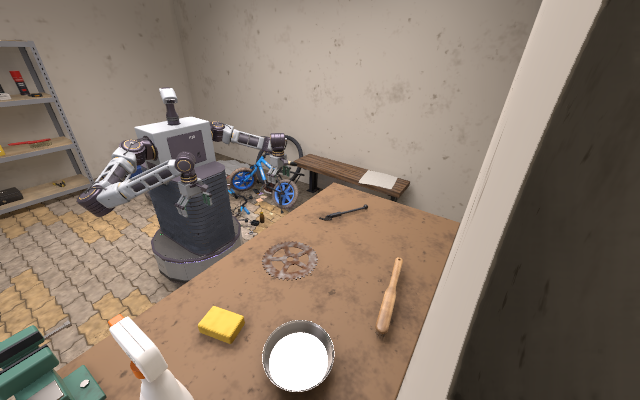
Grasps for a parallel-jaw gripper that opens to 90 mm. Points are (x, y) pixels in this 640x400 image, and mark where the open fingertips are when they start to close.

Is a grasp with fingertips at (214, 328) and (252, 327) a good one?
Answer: No

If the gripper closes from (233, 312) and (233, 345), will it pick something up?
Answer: Yes

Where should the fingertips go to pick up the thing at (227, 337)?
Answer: [[222, 349], [248, 317]]

